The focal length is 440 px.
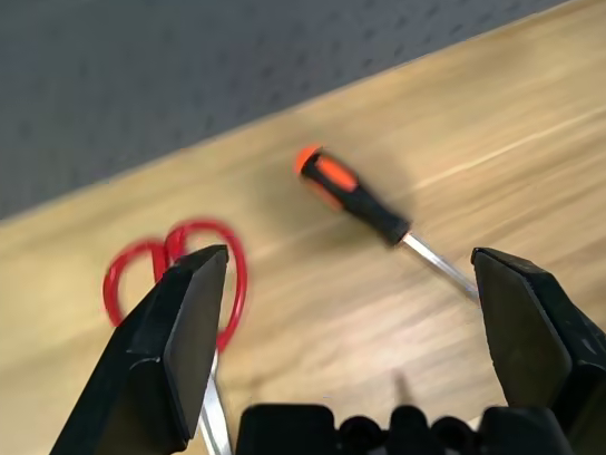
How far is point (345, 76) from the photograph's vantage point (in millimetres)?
312

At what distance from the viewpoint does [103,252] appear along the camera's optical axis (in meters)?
0.29

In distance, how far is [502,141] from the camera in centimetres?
28.9

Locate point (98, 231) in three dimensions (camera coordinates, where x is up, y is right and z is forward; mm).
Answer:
(-3, -136, 299)

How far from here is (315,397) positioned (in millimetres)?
236

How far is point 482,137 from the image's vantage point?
0.959ft

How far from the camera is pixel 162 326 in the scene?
3.42 inches

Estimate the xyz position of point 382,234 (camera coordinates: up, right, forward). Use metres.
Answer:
(-0.004, 0.049, 0.269)

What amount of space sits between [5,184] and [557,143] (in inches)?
13.81

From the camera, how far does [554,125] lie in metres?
0.29

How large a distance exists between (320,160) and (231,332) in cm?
11.9

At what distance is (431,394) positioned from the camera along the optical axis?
0.749 feet

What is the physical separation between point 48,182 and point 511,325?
11.38 inches

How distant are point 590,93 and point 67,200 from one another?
0.37m

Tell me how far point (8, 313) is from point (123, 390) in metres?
0.26

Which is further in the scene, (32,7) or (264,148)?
(264,148)

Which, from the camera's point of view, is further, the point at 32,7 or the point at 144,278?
the point at 144,278

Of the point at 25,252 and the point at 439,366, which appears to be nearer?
the point at 439,366

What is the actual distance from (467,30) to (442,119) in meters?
0.07

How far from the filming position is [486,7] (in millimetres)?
306

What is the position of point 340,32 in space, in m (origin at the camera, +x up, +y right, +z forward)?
(0.122, 0.023, 0.278)
